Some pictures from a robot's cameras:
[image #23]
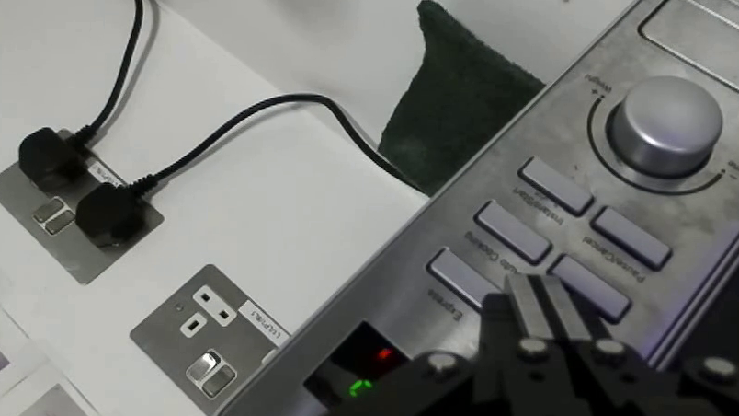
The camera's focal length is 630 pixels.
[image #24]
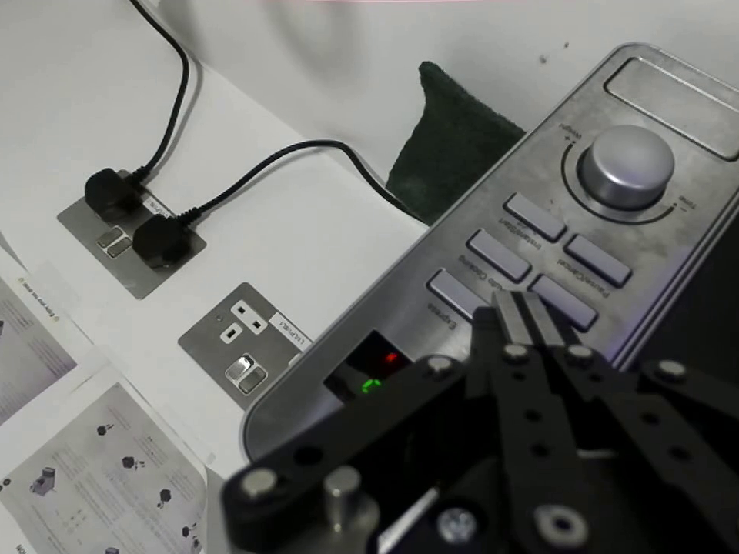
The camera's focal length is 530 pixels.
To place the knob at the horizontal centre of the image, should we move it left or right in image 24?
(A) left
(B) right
(A)
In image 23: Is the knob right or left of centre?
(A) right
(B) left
(A)
